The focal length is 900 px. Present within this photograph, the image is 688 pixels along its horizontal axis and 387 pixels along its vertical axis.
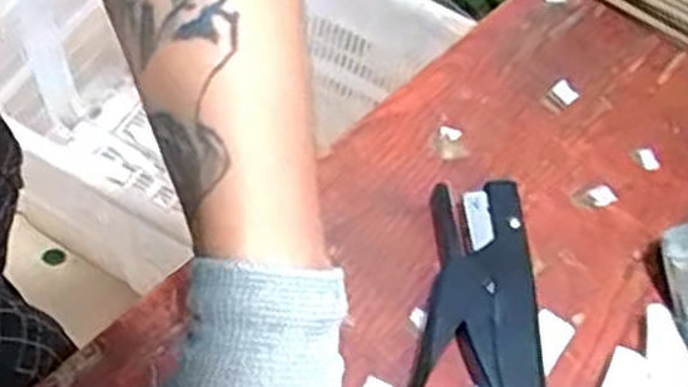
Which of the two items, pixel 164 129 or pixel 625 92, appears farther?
pixel 625 92

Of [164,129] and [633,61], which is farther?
[633,61]

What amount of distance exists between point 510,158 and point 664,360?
151 mm

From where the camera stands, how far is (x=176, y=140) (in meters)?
0.301

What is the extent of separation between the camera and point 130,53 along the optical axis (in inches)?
12.71

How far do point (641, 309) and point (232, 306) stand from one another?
332mm

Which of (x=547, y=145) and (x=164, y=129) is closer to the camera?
(x=164, y=129)

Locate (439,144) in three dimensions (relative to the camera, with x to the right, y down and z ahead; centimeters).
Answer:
(5.8, -3.0, 57.7)

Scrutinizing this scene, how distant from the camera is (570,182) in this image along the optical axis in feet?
1.878

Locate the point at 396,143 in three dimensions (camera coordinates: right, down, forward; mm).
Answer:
(32, -31, 576)

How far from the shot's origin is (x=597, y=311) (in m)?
0.527

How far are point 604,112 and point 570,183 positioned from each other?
0.211 ft

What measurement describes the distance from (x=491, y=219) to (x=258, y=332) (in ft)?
0.943

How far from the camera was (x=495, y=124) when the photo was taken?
0.590 m

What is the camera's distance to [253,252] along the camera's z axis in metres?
0.269

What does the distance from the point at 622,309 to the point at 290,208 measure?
311 millimetres

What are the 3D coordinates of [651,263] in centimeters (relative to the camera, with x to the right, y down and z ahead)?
(17.6, 4.2, 54.5)

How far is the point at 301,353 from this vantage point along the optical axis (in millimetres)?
268

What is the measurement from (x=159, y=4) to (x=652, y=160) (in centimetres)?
38.1

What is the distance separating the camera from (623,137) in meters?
0.597

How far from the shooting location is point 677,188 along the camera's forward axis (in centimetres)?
57.7
